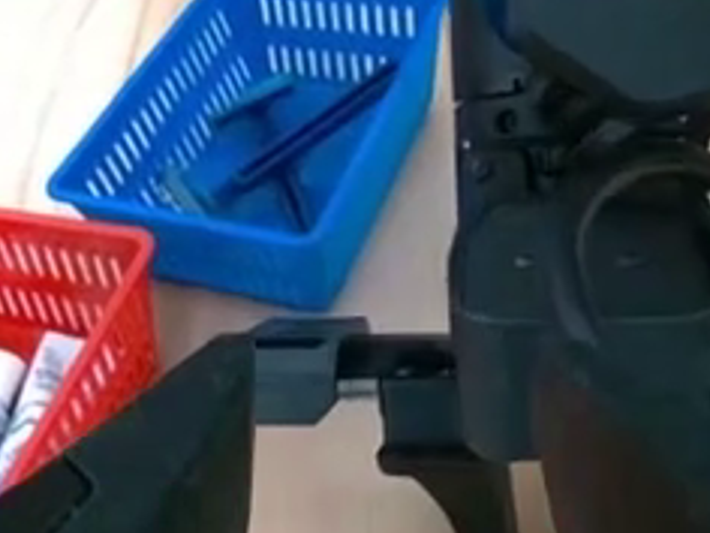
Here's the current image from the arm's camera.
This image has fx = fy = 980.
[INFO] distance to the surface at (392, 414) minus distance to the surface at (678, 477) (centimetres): 16.8
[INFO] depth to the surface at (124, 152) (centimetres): 38.1
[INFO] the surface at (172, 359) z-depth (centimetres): 35.9
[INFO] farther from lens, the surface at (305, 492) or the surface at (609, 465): surface at (305, 492)
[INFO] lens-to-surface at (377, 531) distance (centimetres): 30.2
